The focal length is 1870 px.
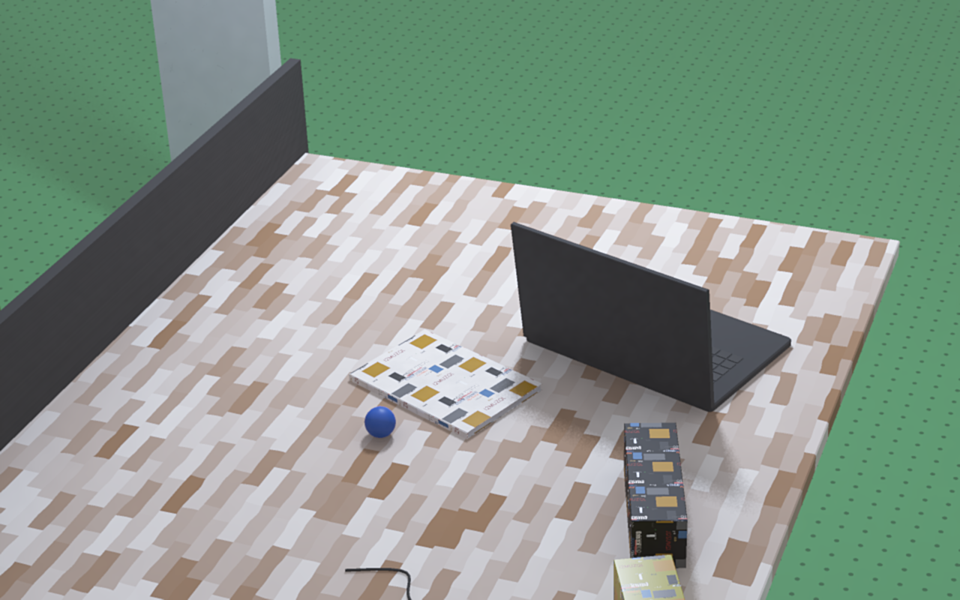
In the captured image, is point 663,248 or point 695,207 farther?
point 695,207

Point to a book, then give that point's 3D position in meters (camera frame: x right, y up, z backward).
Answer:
(445, 383), at (-0.048, -0.117, -2.621)

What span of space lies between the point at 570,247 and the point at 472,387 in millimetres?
242

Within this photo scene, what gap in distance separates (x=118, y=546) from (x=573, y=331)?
712mm

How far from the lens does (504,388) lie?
8.553ft

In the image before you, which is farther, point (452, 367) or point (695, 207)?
point (695, 207)

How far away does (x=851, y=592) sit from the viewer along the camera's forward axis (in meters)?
3.404

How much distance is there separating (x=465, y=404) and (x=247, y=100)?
77.6 cm

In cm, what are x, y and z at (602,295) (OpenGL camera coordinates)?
(16.9, 0.7, -256.6)

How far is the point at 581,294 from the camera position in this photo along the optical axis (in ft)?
8.509

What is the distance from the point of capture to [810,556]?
349.4 centimetres

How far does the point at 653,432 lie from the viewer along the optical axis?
2394mm

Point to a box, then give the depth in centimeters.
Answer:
(655,492), 228.4 centimeters

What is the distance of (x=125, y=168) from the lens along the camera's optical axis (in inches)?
196.42

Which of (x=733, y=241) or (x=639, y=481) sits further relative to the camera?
(x=733, y=241)

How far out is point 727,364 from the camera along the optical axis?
8.650ft

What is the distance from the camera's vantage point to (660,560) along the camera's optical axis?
7.172ft

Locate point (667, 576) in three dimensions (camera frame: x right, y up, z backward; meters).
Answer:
(0.217, -0.320, -2.161)

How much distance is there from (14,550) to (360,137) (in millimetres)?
2876
